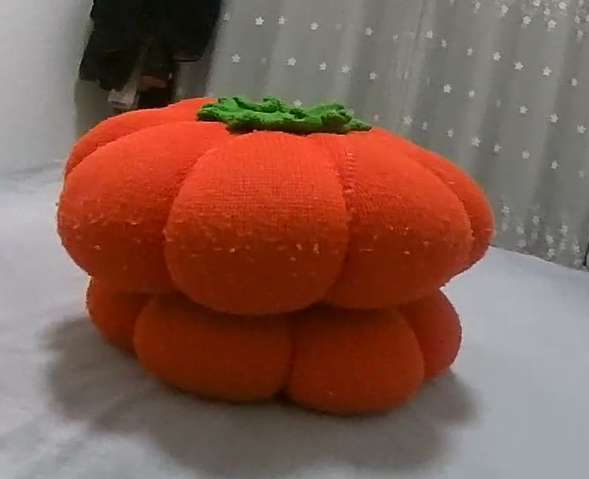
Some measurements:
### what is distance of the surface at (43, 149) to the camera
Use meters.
approx. 2.3 metres

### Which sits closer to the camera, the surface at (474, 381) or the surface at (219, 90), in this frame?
the surface at (474, 381)

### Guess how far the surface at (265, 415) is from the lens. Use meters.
approx. 0.5 metres

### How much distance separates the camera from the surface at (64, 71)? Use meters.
approx. 2.3 metres

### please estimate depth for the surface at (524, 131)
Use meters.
approx. 2.2 metres

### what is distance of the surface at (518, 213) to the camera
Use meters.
approx. 2.3 metres

